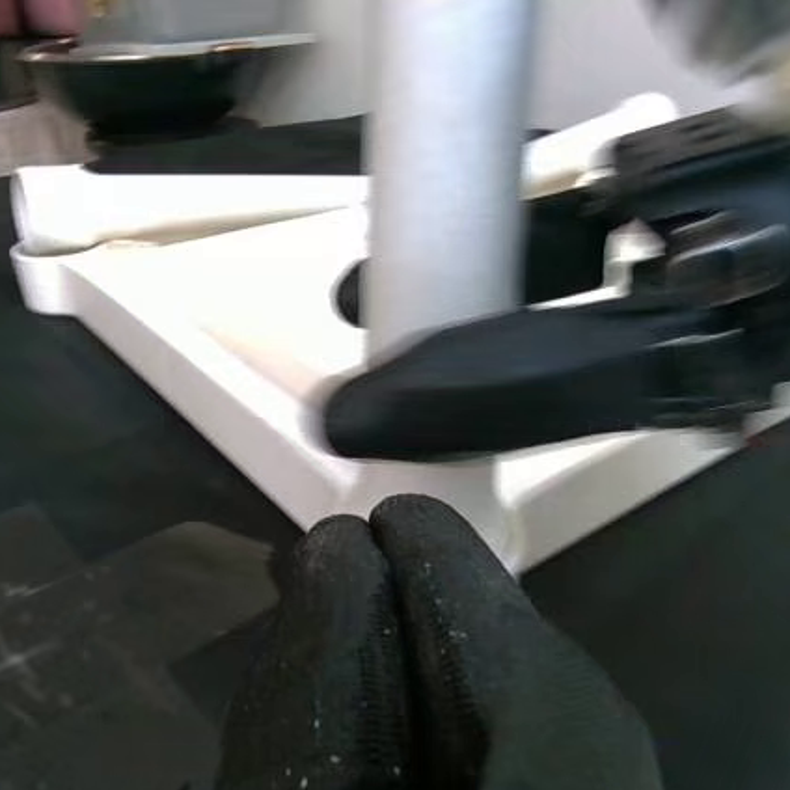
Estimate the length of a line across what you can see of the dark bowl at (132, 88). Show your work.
Actual span ≈ 24.0 cm
Edges: (36, 83), (235, 94)
Apparent span = √((235 − 36)² + (94 − 83)²) = 199 px
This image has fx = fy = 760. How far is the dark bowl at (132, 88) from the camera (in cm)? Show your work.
Distance from the camera = focal length × actual span ÷ apparent span = 760 × 24.0 ÷ 199 = 91.7 cm
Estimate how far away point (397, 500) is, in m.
0.10
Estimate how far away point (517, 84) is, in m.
0.14
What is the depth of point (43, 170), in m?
0.38
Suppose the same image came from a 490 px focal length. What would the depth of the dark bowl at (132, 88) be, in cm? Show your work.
Distance from the camera = focal length × actual span ÷ apparent span = 490 × 24.0 ÷ 199 = 59.1 cm
